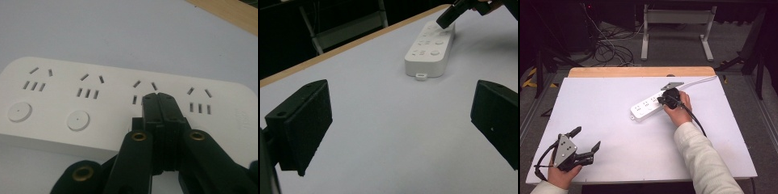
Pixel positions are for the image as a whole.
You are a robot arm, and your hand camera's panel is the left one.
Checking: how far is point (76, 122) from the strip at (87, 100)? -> 1.8 centimeters
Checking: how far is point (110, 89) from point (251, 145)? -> 10.4 centimeters
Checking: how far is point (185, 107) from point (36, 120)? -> 10.6 centimeters
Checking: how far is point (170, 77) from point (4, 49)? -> 18.8 centimeters
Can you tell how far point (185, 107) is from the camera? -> 12.6 centimeters
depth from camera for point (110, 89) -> 13.5 centimeters
